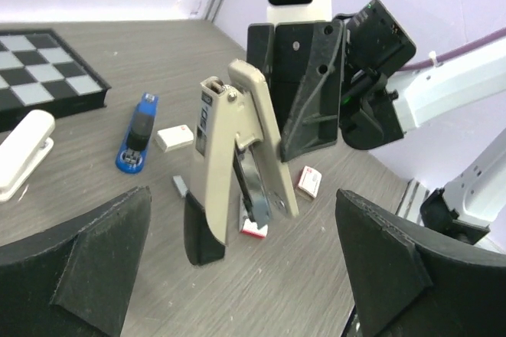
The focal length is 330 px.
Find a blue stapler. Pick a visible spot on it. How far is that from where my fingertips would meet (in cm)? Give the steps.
Where the fingertips would meet: pixel (242, 195), depth ≈ 14.9 cm
Blue stapler: pixel (138, 134), depth ≈ 41.5 cm
Ahead = object depth - fingertip depth = 41.5 - 14.9 = 26.6 cm
Right of the fingertips ≈ -13.5 cm
Down from the fingertips ≈ -4.4 cm
Distance = √(ahead² + right² + down²) = √(26.6² + (-13.5)² + (-4.4)²) = 30.2 cm
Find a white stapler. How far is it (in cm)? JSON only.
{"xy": [16, 153], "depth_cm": 34.1}
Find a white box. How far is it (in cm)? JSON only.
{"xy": [174, 138], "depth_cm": 51.0}
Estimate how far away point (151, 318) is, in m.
0.331
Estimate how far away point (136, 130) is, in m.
0.419
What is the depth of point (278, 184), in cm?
24.1
